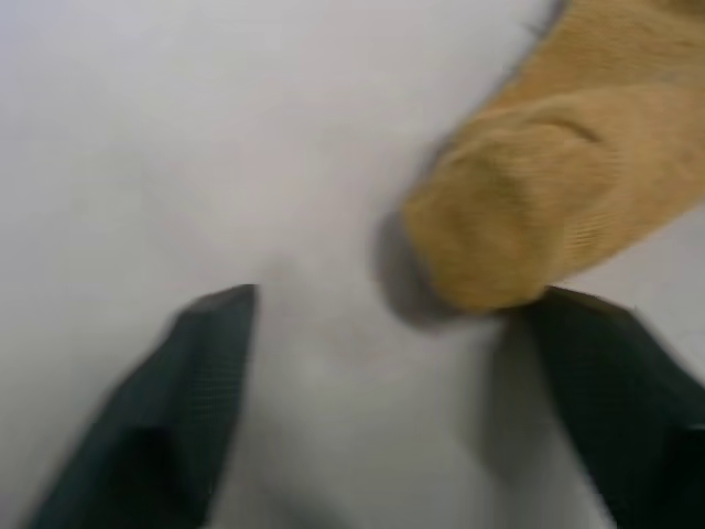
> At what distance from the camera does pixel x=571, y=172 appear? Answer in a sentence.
It's 7.8 cm away.
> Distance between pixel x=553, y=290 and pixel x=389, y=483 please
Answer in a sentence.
I'd say 5.1 cm.
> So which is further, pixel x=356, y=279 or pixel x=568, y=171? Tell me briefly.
Farther: pixel x=356, y=279
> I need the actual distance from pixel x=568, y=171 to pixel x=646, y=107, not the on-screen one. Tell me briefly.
About 3.0 cm.
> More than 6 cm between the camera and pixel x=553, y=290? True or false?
True.
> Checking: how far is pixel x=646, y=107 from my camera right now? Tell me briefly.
Estimated at 9.0 cm.
